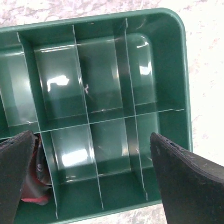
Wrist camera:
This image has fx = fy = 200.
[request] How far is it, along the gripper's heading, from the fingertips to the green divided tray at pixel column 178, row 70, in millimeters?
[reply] 115 mm
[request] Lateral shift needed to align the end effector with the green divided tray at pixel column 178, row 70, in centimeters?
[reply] 10.1 cm to the right
